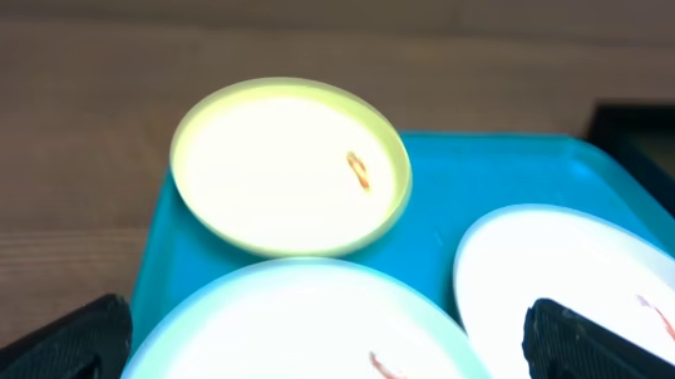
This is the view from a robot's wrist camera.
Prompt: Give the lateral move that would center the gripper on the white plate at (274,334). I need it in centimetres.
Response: 3.0 centimetres left, more or less.

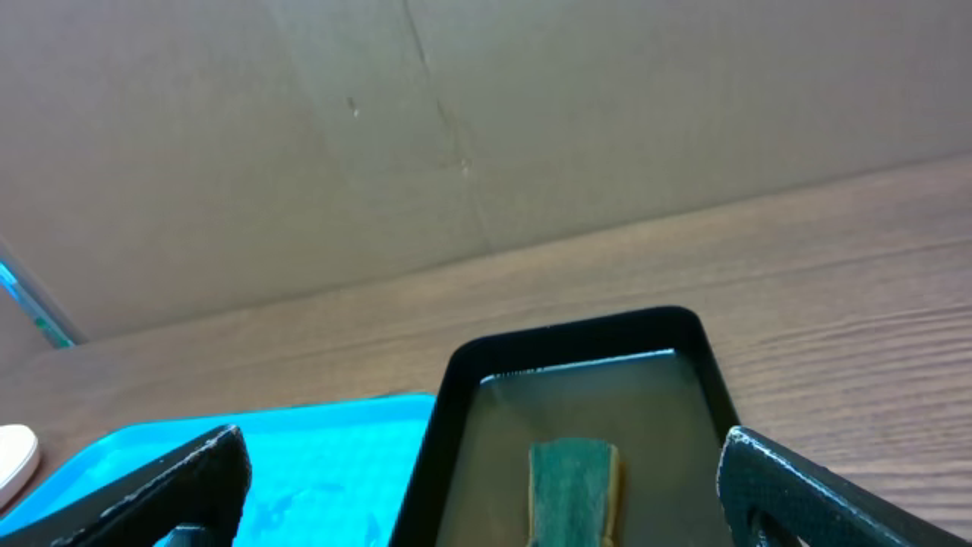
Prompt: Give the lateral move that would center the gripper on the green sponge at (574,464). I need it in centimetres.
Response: 5.1 centimetres right, more or less.

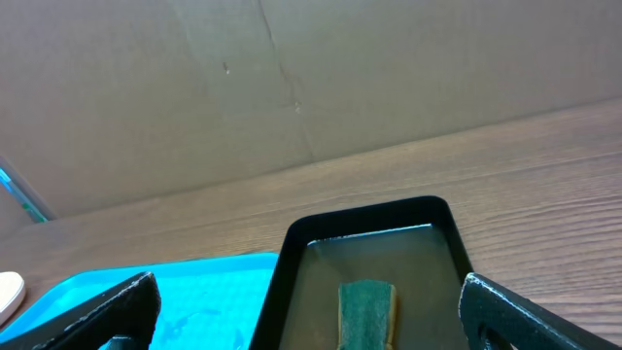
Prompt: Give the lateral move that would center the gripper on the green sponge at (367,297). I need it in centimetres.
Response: 5.1 centimetres right, more or less.

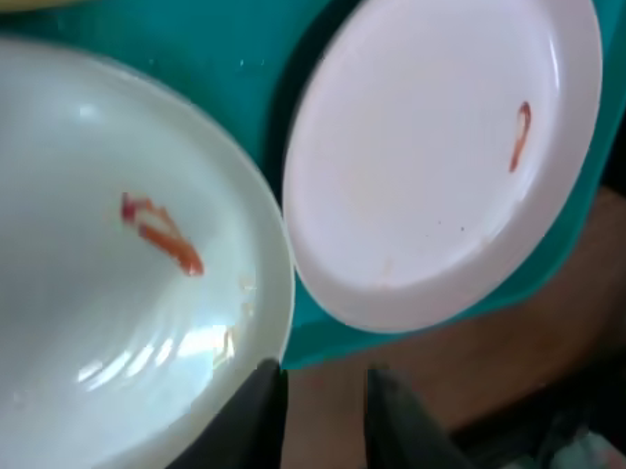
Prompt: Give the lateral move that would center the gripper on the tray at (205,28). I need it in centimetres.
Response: 4.0 centimetres left, more or less.

